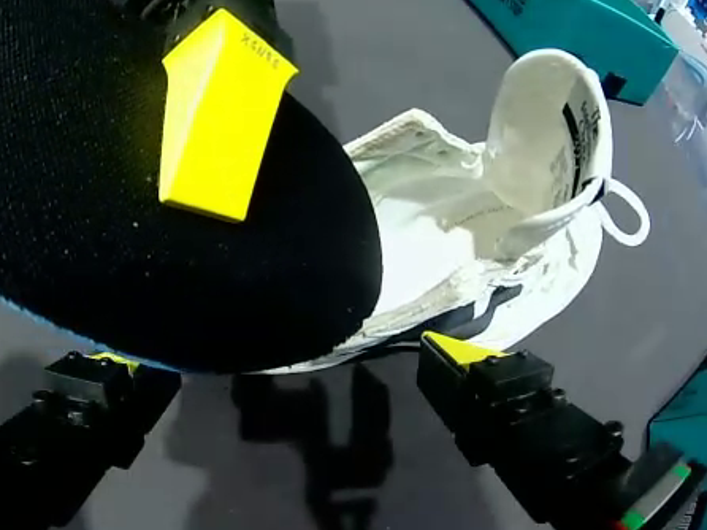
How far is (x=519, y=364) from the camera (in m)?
0.076

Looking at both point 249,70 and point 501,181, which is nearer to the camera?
point 249,70

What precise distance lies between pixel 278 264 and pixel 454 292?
6.4cm

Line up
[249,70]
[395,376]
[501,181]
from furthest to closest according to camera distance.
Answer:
[395,376]
[501,181]
[249,70]

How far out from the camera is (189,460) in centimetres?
16.8

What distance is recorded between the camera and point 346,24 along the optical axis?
329 millimetres

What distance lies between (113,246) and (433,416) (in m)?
0.205

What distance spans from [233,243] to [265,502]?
186mm

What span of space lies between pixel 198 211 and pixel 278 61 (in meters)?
0.039

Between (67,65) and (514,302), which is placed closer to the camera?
(67,65)

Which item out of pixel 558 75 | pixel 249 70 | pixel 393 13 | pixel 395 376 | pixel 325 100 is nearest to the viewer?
pixel 249 70

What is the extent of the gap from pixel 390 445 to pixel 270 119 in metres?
0.194

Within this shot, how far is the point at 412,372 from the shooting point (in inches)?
8.09

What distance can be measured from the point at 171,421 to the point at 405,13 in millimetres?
507

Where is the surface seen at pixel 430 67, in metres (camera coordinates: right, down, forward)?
(0.091, -0.207, 0.312)

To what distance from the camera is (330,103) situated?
0.276 metres

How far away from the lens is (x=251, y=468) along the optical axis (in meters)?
0.173

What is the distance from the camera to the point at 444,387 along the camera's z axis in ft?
0.302

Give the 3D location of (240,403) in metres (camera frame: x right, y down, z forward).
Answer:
(-0.066, 0.087, 0.186)

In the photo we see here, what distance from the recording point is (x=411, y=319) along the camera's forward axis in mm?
117

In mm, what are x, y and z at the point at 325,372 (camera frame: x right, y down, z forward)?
(-15, 66, 200)

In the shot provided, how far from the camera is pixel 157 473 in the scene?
0.160 meters

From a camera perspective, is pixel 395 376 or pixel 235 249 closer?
pixel 235 249
